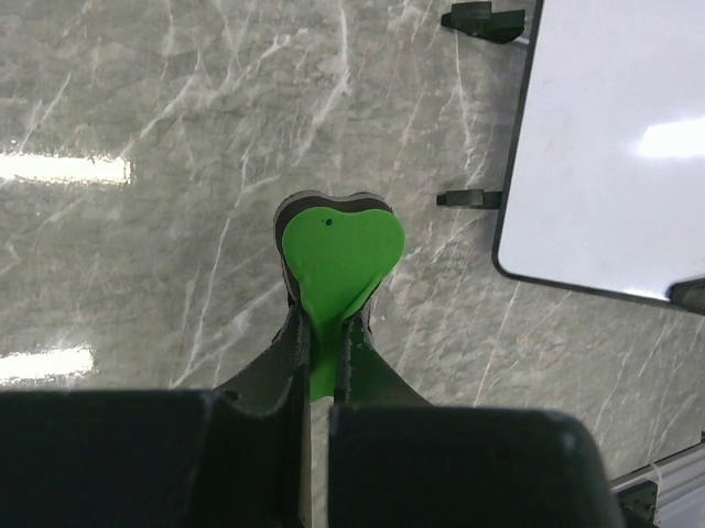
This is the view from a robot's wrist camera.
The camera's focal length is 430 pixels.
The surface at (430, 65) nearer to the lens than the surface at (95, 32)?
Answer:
No
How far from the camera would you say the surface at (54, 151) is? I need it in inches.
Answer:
9.9
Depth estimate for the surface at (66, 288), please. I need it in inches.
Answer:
10.3
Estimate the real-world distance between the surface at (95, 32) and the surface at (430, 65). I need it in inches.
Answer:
9.6
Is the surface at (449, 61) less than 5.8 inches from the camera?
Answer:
No
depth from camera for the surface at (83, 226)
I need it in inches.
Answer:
10.3
